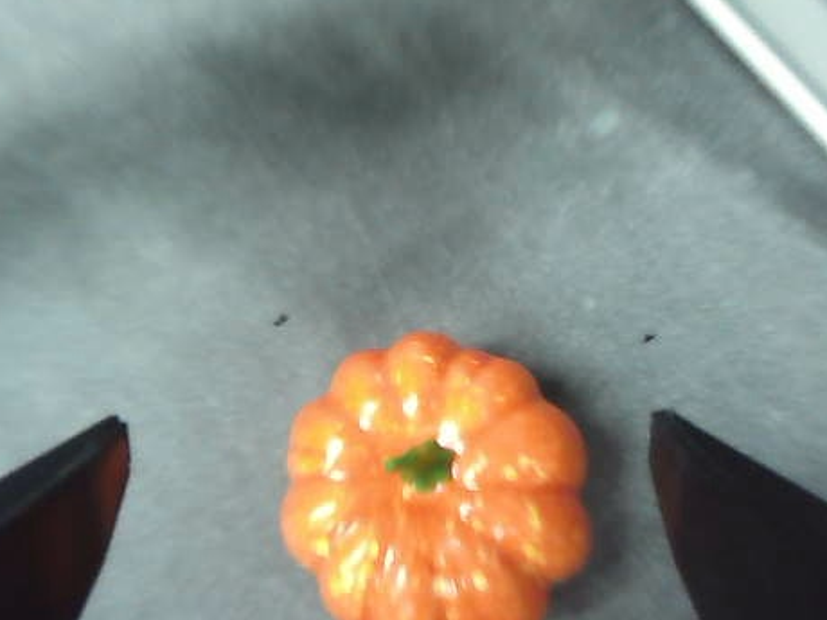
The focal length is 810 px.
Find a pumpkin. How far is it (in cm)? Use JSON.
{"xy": [435, 489], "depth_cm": 20.3}
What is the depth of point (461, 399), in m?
0.211
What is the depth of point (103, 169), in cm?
31.0
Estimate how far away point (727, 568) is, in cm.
9.9
